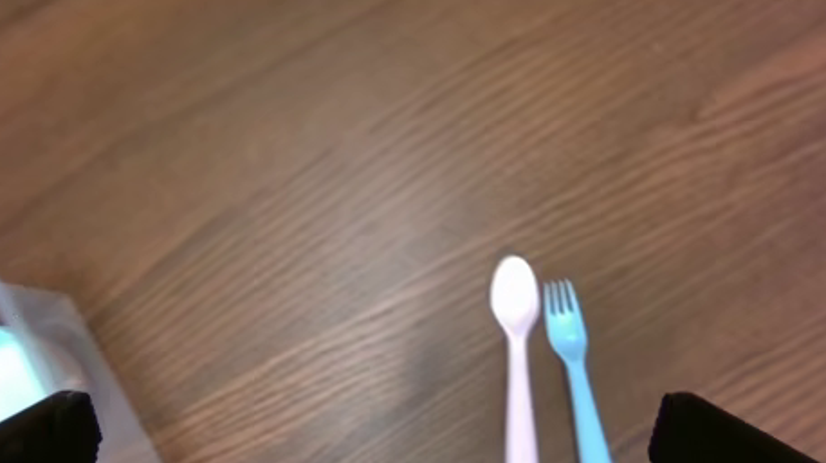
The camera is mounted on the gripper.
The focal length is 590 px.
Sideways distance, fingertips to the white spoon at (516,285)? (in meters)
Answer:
0.105 m to the right
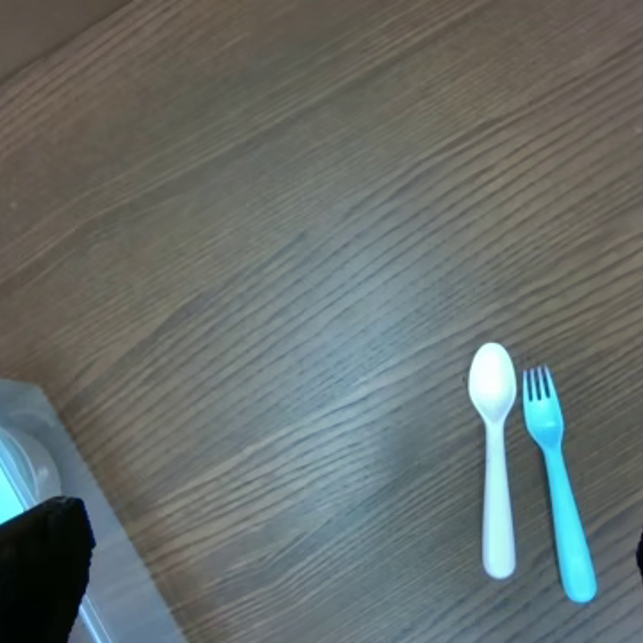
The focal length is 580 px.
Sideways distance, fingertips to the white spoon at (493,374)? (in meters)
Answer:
0.094 m to the right
